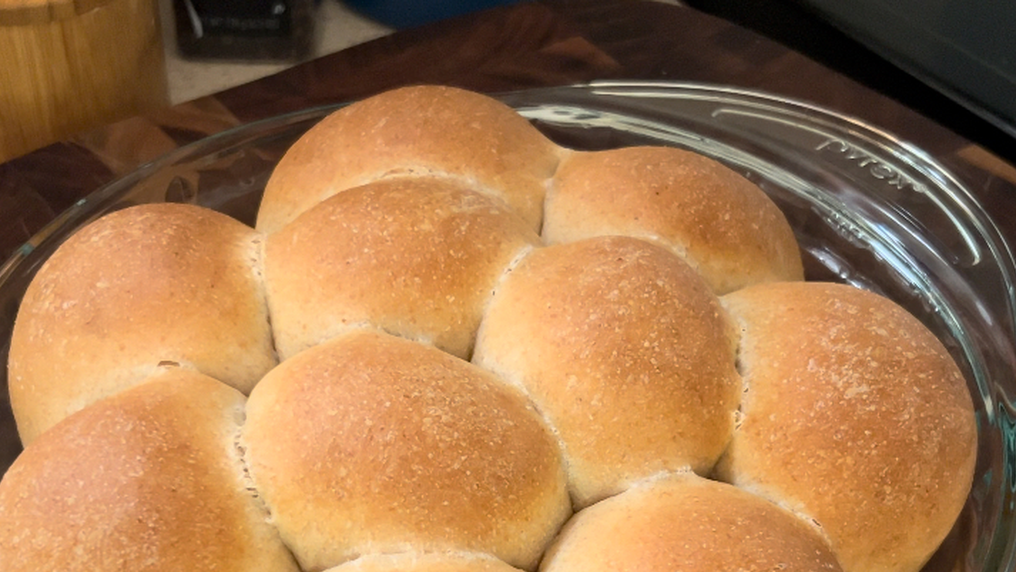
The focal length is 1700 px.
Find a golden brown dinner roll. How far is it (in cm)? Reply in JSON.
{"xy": [134, 559], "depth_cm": 37.4}
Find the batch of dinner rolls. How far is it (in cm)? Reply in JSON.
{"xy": [466, 477], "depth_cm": 38.0}
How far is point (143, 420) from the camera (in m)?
0.391
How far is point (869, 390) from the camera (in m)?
0.405
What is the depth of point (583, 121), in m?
0.533
